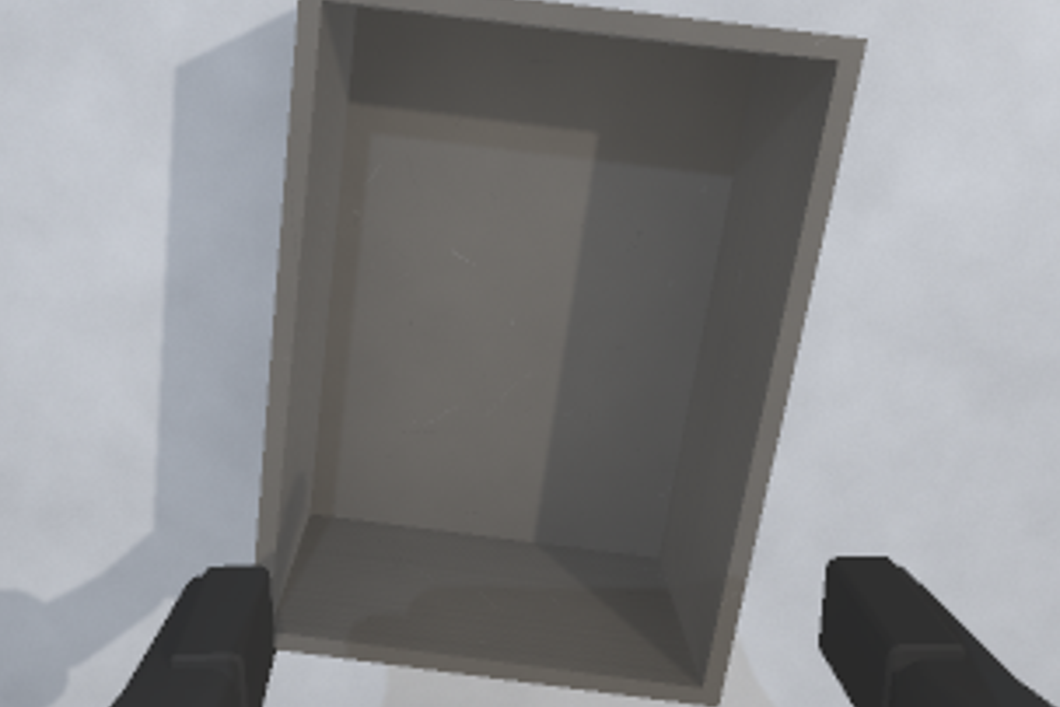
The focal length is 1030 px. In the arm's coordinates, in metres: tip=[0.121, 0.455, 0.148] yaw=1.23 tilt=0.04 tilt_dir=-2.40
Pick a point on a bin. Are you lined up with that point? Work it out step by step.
Bin: pixel (536, 330)
Going straight down, the gripper lands at: (508, 288)
Gap right in the image: about 0.008 m
Gap up in the image: about -0.012 m
Image right, in the arm's axes = (cos(yaw), sin(yaw)) = (cos(1.23), sin(1.23)) = (0.334, 0.942)
Image up, in the arm's axes = (-sin(yaw), cos(yaw)) = (-0.942, 0.334)
Move = gap right * image right + gap up * image up = 0.008 * (0.334, 0.942) + (-0.012) * (-0.942, 0.334) = (0.014, 0.004) m
Goal = tip + move = (0.121, 0.455) + (0.014, 0.004) = (0.135, 0.459) m
Length of the move = sqrt(0.014^2 + 0.004^2) = 0.015 m
Lined up (within 0.02 m)? 0.015 < 0.02, so yes
